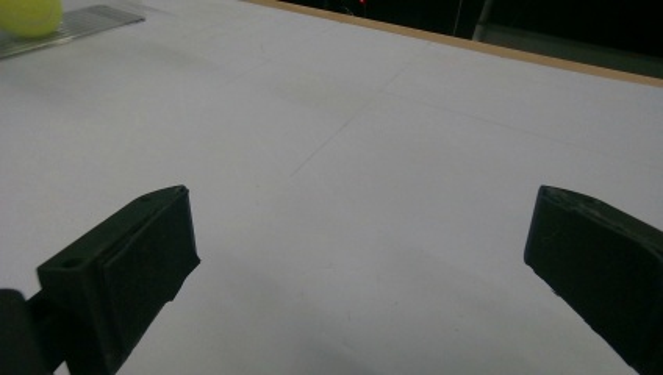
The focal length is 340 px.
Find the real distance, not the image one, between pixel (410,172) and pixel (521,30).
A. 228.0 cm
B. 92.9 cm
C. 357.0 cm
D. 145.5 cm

D

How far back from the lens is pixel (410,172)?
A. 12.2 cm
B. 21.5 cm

B

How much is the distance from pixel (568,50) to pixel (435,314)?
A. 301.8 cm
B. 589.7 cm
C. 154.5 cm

C

